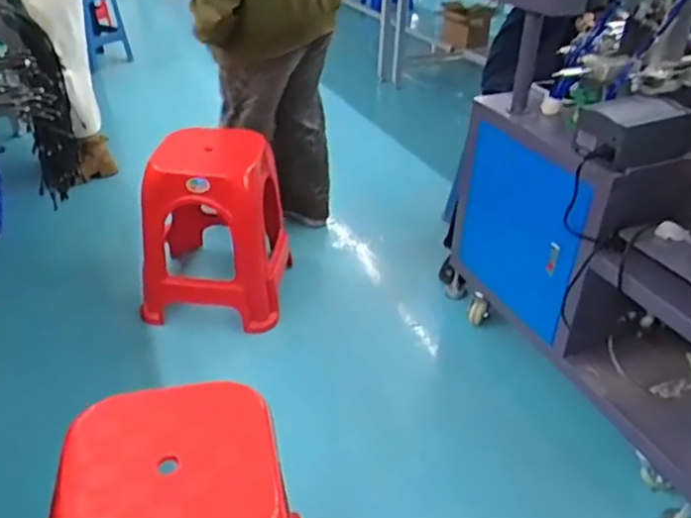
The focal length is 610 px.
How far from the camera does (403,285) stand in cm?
216.6

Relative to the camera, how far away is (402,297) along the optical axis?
2.13 metres

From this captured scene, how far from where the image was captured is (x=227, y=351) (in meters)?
1.94

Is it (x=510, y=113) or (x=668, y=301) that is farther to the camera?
(x=510, y=113)

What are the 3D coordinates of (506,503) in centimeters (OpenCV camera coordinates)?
(40.9, 62.4, 162.1)

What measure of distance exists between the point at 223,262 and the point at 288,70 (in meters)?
0.70

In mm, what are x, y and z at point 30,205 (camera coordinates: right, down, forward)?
(-1045, -178, 1983)

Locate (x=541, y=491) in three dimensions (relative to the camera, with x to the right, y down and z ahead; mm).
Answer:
(485, 575, 1574)

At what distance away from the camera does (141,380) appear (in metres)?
1.76

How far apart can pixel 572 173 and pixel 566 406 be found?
1.958ft

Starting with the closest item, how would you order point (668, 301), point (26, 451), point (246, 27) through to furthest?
1. point (668, 301)
2. point (26, 451)
3. point (246, 27)

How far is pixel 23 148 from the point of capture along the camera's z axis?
2.10m

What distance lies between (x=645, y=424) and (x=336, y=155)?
1792 mm

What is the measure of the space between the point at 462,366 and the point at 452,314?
0.682 feet

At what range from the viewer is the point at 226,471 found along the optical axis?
0.84 meters

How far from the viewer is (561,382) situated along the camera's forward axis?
1.57 metres

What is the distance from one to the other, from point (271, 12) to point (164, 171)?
1.850ft

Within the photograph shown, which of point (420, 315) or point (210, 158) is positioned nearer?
point (210, 158)

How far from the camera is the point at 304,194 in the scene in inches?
90.82

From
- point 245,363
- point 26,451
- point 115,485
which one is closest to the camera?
point 115,485

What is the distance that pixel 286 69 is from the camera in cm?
199.7

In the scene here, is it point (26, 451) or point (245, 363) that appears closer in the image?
point (26, 451)

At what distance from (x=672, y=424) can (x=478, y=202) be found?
0.70 metres
